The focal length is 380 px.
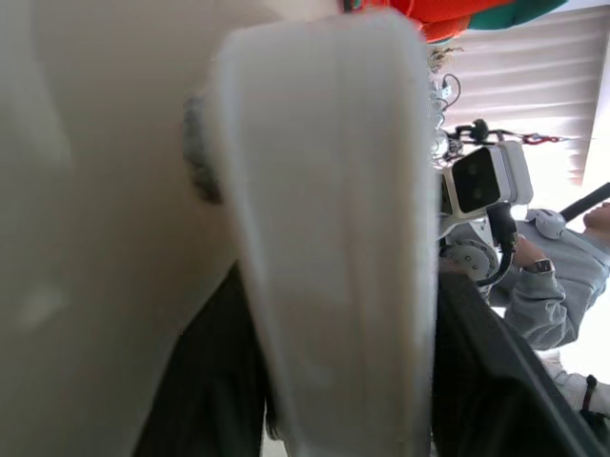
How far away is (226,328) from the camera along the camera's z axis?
62mm

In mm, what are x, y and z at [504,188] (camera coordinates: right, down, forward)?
(134, -28, 250)

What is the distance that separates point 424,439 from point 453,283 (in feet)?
0.094

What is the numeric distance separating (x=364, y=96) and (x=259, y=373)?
0.049m

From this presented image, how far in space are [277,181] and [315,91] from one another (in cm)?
1.5

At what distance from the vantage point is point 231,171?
5.9cm

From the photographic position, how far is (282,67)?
5.7 centimetres

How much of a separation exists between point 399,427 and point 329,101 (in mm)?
56

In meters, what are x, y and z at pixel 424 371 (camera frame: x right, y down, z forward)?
(0.020, 0.024, 0.062)

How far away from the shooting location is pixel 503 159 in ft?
0.820

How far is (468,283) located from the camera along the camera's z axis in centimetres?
7.0

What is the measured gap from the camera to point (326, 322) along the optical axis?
0.060 m

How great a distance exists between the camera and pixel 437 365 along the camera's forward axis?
6.4 cm

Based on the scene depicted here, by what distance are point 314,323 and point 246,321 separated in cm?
1.2

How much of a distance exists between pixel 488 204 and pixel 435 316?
0.220 meters

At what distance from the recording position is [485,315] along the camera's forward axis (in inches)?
2.43

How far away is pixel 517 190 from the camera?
246 millimetres

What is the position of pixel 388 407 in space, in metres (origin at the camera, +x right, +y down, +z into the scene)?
(0.014, 0.031, 0.064)
